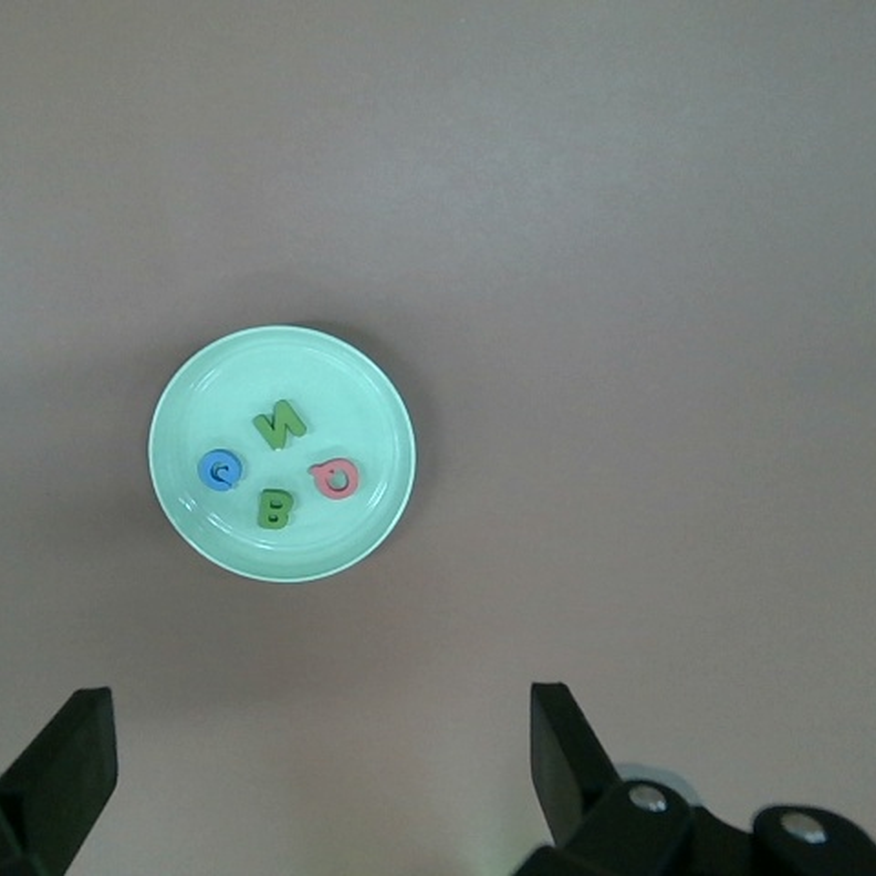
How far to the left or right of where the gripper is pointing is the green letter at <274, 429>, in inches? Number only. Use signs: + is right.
-2.3
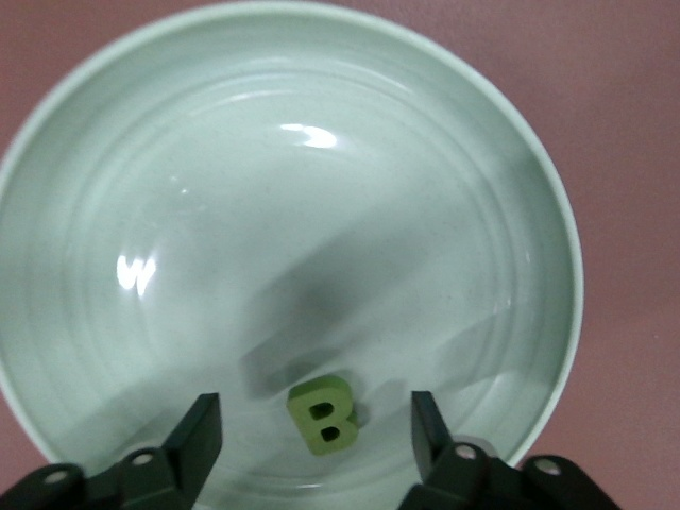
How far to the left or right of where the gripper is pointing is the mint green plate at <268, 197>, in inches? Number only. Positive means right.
-0.6
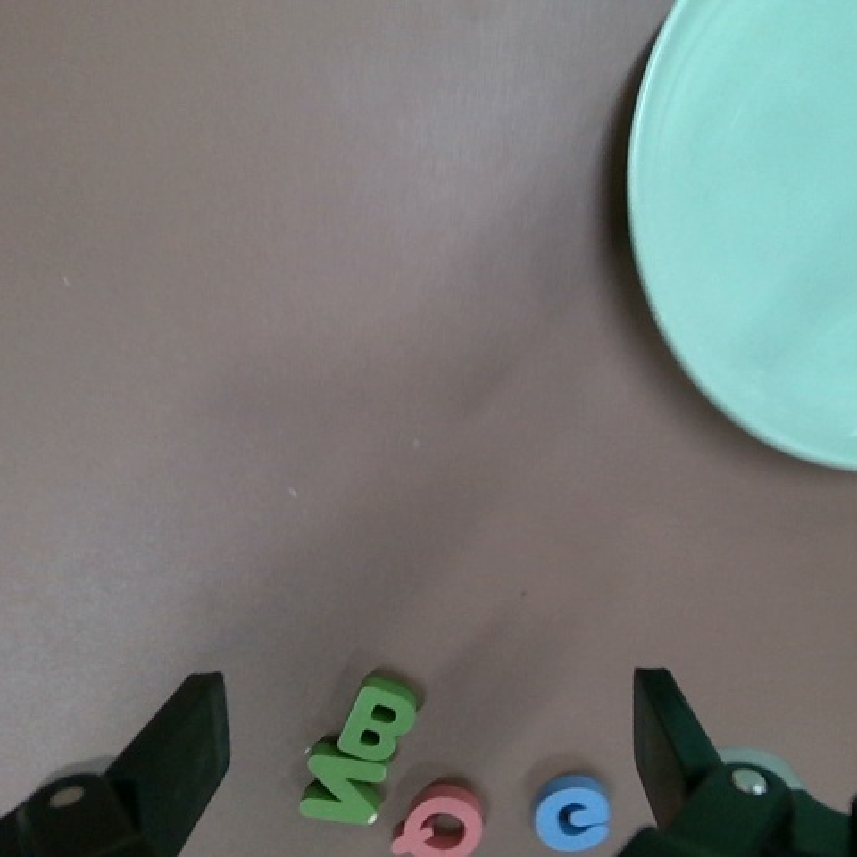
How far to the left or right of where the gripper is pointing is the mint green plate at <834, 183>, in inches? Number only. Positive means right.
5.5
